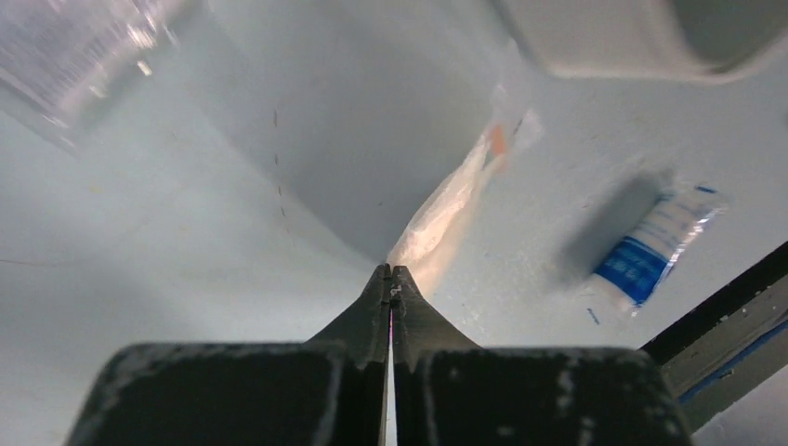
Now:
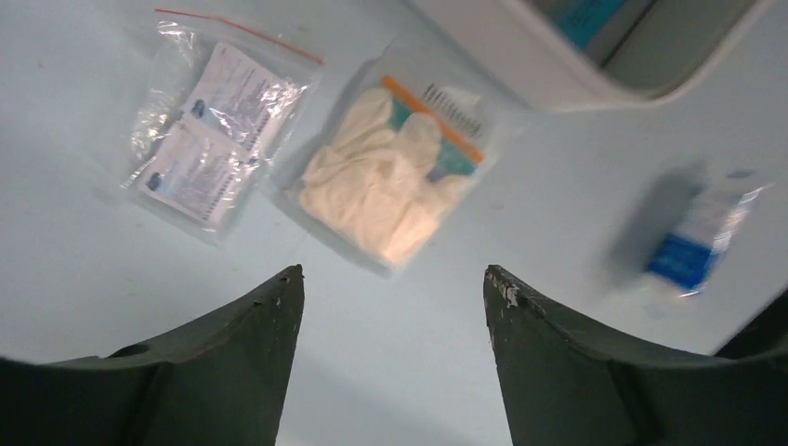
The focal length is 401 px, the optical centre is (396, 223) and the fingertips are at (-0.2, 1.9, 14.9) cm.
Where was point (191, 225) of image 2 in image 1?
[25, 108]
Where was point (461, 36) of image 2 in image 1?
out of view
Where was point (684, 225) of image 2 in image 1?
[643, 231]
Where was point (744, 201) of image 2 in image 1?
[702, 220]
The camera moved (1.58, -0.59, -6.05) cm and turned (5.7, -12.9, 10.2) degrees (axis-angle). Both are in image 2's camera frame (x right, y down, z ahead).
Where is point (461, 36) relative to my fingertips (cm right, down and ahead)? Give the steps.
Same point in image 1: out of view, so can't triangulate
Depth ≈ 22.5 cm
Right of the camera = (x − centre x) × depth ÷ focal length = (461 − 396) × 22.5 ÷ 401 = 3.6 cm
Down from the camera = (y − centre y) × depth ÷ focal length = (36 − 223) × 22.5 ÷ 401 = -10.5 cm
Offset = (right, down, depth) − fingertips = (3.6, -10.5, 22.5) − (-0.2, 1.9, 14.9) = (3.8, -12.4, 7.6) cm
Is that point where the fingertips would close? no
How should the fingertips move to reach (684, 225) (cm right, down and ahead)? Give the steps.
Same point in image 1: (643, 231)
Lens distortion: small
Corrected for the turn = (643, 231) rotated by (-5.7, 12.9, -10.2) degrees = (791, 215)
Disparity in x = 791 − 684 = 107 px
Pixels from centre = 791 − 396 = 395 px
Depth = (focal length × move right − pixels from centre × move ahead) ÷ disparity = (401 × 1.58 − 395 × (-6.05)) ÷ 107 = (633.58 − (-2389.75)) ÷ 107 = 3023.33 ÷ 107 = 28.3 cm
Right of the camera ≈ 20.6 cm
Down from the camera ≈ 0.1 cm
Offset = (right, down, depth) − fingertips = (20.6, 0.1, 28.3) − (-0.2, 1.9, 14.9) = (20.8, -1.8, 13.4) cm
Is that point where the fingertips would close? no
